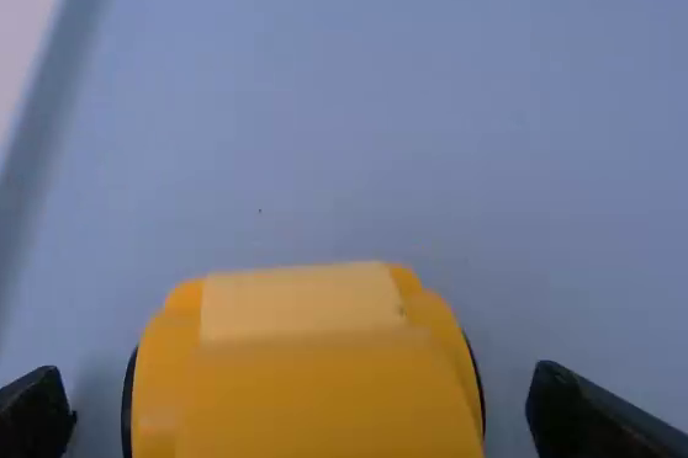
For the hand to aim right at the paler block at (298, 302), up or down according to its camera?
1: up
2: down

1: up

